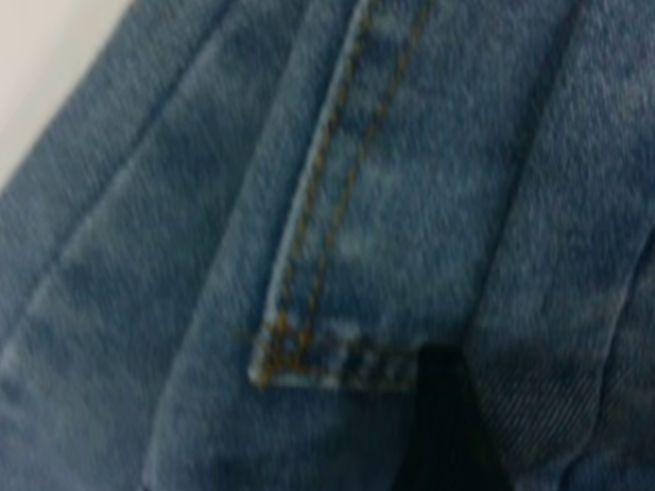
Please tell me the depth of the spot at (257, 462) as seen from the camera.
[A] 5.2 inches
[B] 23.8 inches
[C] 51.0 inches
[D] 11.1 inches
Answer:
A
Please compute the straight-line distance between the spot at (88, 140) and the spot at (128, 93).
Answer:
0.5 inches.
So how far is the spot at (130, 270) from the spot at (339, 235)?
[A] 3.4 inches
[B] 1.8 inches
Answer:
B
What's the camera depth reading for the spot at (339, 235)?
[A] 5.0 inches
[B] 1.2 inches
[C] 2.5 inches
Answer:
A
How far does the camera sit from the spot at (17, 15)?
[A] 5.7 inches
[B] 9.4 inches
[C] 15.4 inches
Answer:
A
